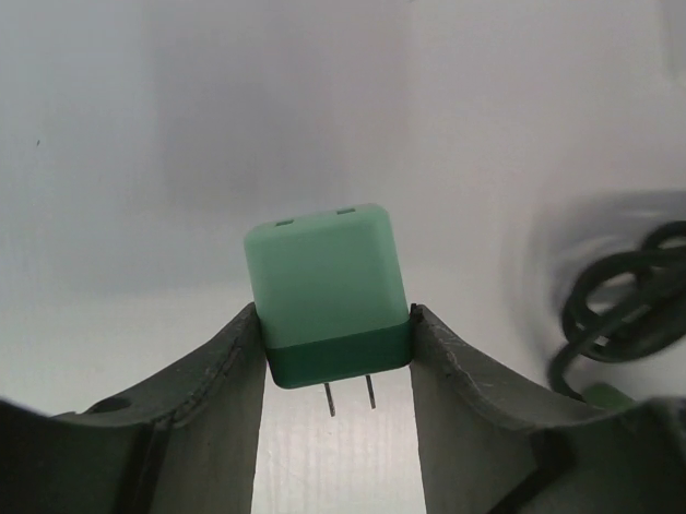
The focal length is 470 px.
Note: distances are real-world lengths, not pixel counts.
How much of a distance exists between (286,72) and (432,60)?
0.184 feet

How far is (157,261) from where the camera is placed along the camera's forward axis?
0.175 metres

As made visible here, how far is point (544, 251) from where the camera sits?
198mm

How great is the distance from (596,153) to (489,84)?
5.5cm

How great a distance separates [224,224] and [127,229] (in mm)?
35

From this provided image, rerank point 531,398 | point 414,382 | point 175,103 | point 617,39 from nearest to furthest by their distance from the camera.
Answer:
point 531,398
point 414,382
point 175,103
point 617,39

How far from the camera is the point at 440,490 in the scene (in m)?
0.098

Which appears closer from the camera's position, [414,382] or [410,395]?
[414,382]

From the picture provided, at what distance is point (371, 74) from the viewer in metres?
0.177

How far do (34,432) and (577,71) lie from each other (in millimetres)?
213

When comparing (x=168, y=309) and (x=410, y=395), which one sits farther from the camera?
(x=410, y=395)

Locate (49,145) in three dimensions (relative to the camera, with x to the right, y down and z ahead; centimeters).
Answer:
(-10.3, -3.9, 16.4)

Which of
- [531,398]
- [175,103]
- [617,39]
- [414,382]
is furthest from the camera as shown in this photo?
[617,39]

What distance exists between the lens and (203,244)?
0.579ft

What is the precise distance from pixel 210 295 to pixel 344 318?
0.241 feet

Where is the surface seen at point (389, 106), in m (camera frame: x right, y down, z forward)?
(0.018, -0.058, 0.180)

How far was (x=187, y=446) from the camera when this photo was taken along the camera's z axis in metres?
0.068

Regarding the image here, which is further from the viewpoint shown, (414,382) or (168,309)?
(168,309)

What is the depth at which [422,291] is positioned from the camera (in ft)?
0.630

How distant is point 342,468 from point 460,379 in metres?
0.132

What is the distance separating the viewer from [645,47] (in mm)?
192

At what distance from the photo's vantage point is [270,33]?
17.0 centimetres

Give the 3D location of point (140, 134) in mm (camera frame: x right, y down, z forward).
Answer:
(-73, -44, 168)
